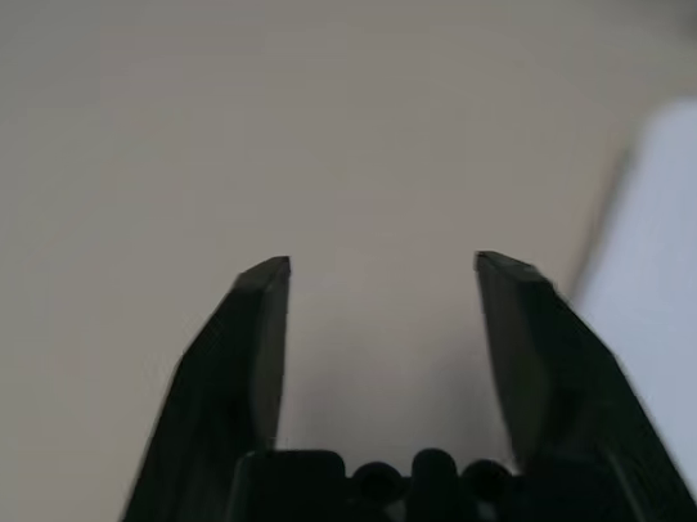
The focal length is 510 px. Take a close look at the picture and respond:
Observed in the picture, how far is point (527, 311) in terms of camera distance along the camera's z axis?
95 millimetres

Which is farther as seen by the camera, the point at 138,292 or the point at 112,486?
the point at 138,292

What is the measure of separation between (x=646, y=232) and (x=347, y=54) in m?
0.21

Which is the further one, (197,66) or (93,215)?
(197,66)

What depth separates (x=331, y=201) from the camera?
0.25m

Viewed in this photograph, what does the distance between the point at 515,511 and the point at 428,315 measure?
0.14 metres

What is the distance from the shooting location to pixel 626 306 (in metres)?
0.18

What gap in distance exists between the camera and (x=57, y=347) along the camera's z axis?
24.0 cm

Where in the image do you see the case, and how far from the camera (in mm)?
[688, 292], 181 mm

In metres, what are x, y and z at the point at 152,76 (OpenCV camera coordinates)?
(-0.144, -0.135, 0.369)

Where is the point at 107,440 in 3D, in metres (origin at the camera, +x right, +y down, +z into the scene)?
(-0.098, 0.073, 0.205)

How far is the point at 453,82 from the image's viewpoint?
0.938 ft

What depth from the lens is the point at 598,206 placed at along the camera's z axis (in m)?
0.21

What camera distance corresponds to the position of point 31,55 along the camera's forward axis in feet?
1.46

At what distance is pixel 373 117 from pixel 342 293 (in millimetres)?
115

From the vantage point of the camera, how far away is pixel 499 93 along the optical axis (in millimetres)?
272

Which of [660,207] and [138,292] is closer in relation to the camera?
[660,207]

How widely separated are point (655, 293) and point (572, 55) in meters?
0.16
